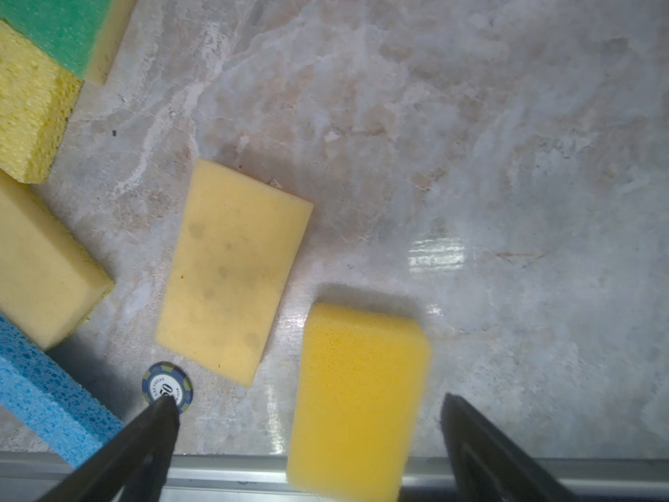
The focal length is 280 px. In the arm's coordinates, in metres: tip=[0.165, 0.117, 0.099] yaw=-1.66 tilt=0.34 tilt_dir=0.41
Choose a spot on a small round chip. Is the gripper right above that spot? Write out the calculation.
Small round chip: pixel (164, 380)
Going straight down, the gripper lands at: (326, 324)
Offset right in the image ≈ -0.123 m
Offset up in the image ≈ -0.058 m
Image right, in the arm's axes = (cos(yaw), sin(yaw)) = (cos(-1.66), sin(-1.66)) = (-0.089, -0.996)
Image up, in the arm's axes = (-sin(yaw), cos(yaw)) = (0.996, -0.089)
Move = offset right × image right + offset up × image up = -0.123 × (-0.089, -0.996) + (-0.058) × (0.996, -0.089) = (-0.047, 0.128) m
Target = tip + move = (0.165, 0.117) + (-0.047, 0.128) = (0.118, 0.245) m
Distance to move = √((-0.047)² + 0.128²) = 0.136 m
Lined up (within 0.02 m)? 0.136 ≥ 0.02, so no
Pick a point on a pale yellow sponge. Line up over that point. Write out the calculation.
Pale yellow sponge: pixel (365, 359)
Going straight down, the gripper lands at: (326, 324)
Offset right in the image ≈ 0.022 m
Offset up in the image ≈ -0.017 m
Image right, in the arm's axes = (cos(yaw), sin(yaw)) = (cos(-1.66), sin(-1.66)) = (-0.089, -0.996)
Image up, in the arm's axes = (-sin(yaw), cos(yaw)) = (0.996, -0.089)
Move = offset right × image right + offset up × image up = 0.022 × (-0.089, -0.996) + (-0.017) × (0.996, -0.089) = (-0.019, -0.020) m
Target = tip + move = (0.165, 0.117) + (-0.019, -0.020) = (0.146, 0.097) m
Distance to move = √((-0.019)² + (-0.020)²) = 0.028 m
Lined up before the move (within 0.02 m)? 0.028 ≥ 0.02, so no
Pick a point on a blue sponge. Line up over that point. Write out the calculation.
Blue sponge: pixel (11, 368)
Going straight down, the gripper lands at: (326, 324)
Offset right in the image ≈ -0.211 m
Offset up in the image ≈ -0.038 m
Image right, in the arm's axes = (cos(yaw), sin(yaw)) = (cos(-1.66), sin(-1.66)) = (-0.089, -0.996)
Image up, in the arm's axes = (-sin(yaw), cos(yaw)) = (0.996, -0.089)
Move = offset right × image right + offset up × image up = -0.211 × (-0.089, -0.996) + (-0.038) × (0.996, -0.089) = (-0.019, 0.214) m
Target = tip + move = (0.165, 0.117) + (-0.019, 0.214) = (0.146, 0.331) m
Distance to move = √((-0.019)² + 0.214²) = 0.215 m
Lined up before the move (within 0.02 m)? 0.215 ≥ 0.02, so no
